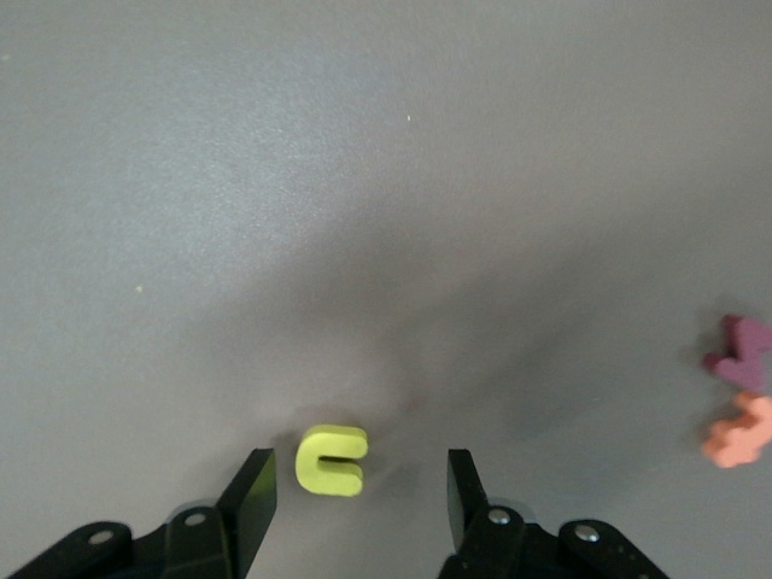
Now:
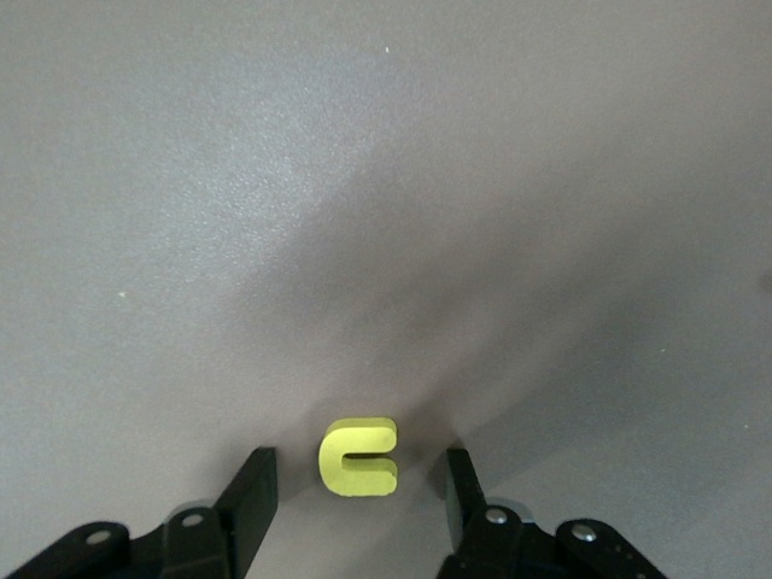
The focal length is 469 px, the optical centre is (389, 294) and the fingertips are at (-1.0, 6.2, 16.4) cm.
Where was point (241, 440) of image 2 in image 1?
[232, 440]
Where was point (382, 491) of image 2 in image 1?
[349, 492]
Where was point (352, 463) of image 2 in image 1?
[325, 465]
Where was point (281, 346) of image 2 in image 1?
[276, 355]
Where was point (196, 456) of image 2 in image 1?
[189, 455]
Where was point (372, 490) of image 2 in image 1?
[340, 490]
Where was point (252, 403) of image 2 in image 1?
[244, 405]
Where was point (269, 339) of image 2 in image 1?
[266, 347]
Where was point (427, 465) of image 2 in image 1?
[389, 471]
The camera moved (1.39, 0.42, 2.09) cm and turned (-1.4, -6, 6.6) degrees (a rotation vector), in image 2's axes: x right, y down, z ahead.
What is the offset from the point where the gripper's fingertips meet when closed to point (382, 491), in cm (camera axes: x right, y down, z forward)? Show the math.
Same point in image 1: (349, 492)
Lens distortion: small
Corrected for the turn = (349, 492) rotated by (1.4, 6, -6.6) degrees = (420, 479)
Shift in x = 420 - 382 = 38 px
Pixels from centre = 420 - 389 = 31 px
Depth = (focal length * move right - pixels from centre * move ahead) / shift = (469 * 1.39 - 31 * 2.09) / 38 = (651.91 - 64.79) / 38 = 587.12 / 38 = 15.5 cm
Right of the camera = (x - centre x) * depth / focal length = (382 - 389) * 15.5 / 469 = -0.2 cm
Down from the camera = (y - centre y) * depth / focal length = (491 - 294) * 15.5 / 469 = 6.5 cm
Offset = (right, down, depth) - fingertips = (-0.2, 6.5, 15.5) - (-1.0, 6.2, 16.4) = (0.8, 0.3, -0.9) cm
Is that point where the fingertips would close? yes
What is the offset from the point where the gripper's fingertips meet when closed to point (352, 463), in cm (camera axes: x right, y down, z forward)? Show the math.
Same point in image 1: (325, 465)
Lens distortion: small
Corrected for the turn = (325, 465) rotated by (1.4, 6, -6.6) degrees = (394, 454)
Shift in x = 394 - 352 = 42 px
Pixels from centre = 394 - 389 = 5 px
Depth = (focal length * move right - pixels from centre * move ahead) / shift = (469 * 1.39 - 5 * 2.09) / 42 = (651.91 - 10.45) / 42 = 641.46 / 42 = 15.3 cm
Right of the camera = (x - centre x) * depth / focal length = (352 - 389) * 15.3 / 469 = -1.2 cm
Down from the camera = (y - centre y) * depth / focal length = (463 - 294) * 15.3 / 469 = 5.5 cm
Offset = (right, down, depth) - fingertips = (-1.2, 5.5, 15.3) - (-1.0, 6.2, 16.4) = (-0.2, -0.7, -1.1) cm
Is that point where the fingertips would close? yes
